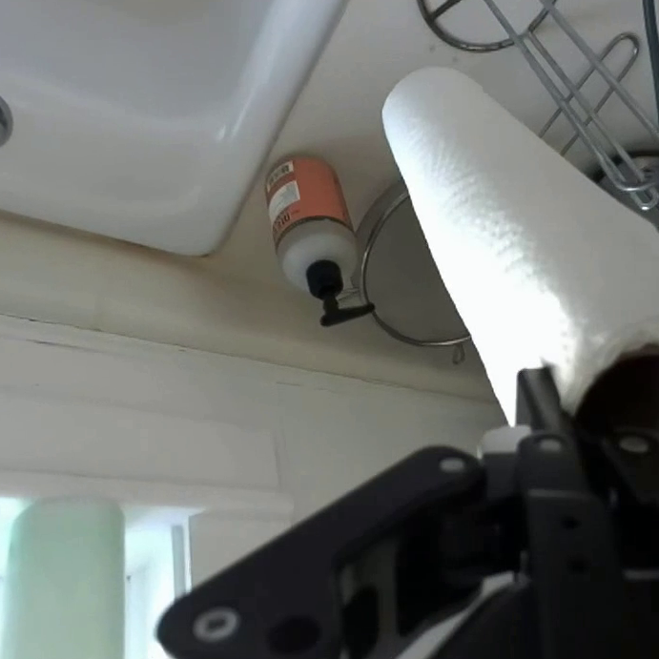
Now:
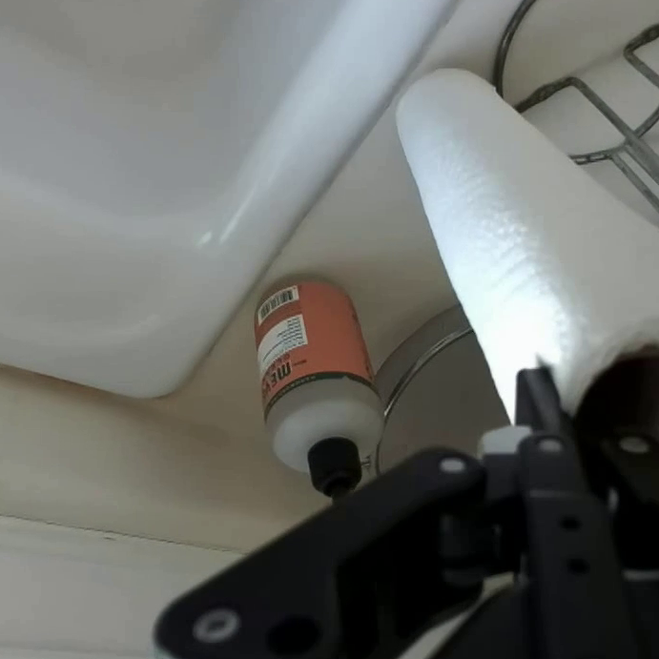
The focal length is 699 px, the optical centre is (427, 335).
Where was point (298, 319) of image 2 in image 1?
[293, 183]
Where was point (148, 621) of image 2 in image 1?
[214, 400]
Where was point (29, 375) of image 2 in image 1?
[113, 242]
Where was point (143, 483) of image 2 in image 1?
[200, 313]
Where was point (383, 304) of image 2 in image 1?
[359, 174]
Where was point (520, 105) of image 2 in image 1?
[438, 10]
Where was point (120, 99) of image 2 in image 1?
[153, 35]
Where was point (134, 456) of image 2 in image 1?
[192, 296]
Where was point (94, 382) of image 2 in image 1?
[159, 245]
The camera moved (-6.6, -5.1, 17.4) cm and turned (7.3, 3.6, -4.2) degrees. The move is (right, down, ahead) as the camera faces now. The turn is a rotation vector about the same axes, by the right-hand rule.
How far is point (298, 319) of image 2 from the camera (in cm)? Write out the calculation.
Match in image 1: (293, 183)
Lens distortion: small
With the camera's turn undone = (293, 183) rotated by (-7.3, -3.6, 4.2) degrees = (258, 262)
Parallax in y = 262 - 319 = -57 px
Pixels from centre = 262 - 335 = -73 px
Depth = (focal length · move down - pixels from centre · move ahead) / parallax = (699 · (-5.1) - (-73) · 17.4) / (-57) = (-3564.9 - (-1270.2)) / (-57) = -2294.7 / (-57) = 40.3 cm
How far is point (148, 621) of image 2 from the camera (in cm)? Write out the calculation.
Match in image 1: (214, 400)
Lens distortion: small
With the camera's turn undone = (214, 400) rotated by (-7.3, -3.6, 4.2) degrees = (153, 476)
Parallax in y = 476 - 621 = -145 px
Pixels from centre = 476 - 335 = 141 px
Depth = (focal length · move down - pixels from centre · move ahead) / parallax = (699 · (-5.1) - 141 · 17.4) / (-145) = (-3564.9 - 2453.4) / (-145) = -6018.3 / (-145) = 41.5 cm
